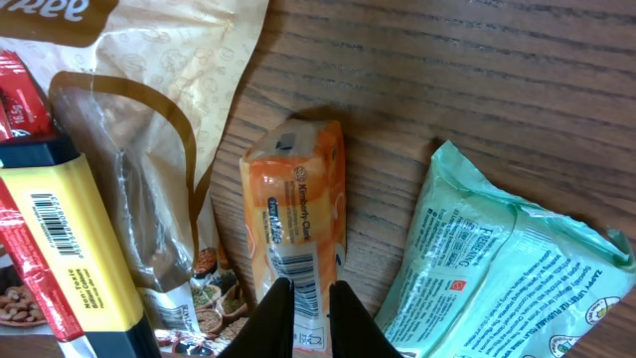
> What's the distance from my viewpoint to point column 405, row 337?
14.0 cm
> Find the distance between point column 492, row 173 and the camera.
12.8 cm
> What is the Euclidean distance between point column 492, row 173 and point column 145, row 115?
13.4 cm
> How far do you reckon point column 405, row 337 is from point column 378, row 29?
12.7 cm
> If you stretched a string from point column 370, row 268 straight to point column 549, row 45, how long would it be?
11.5 cm
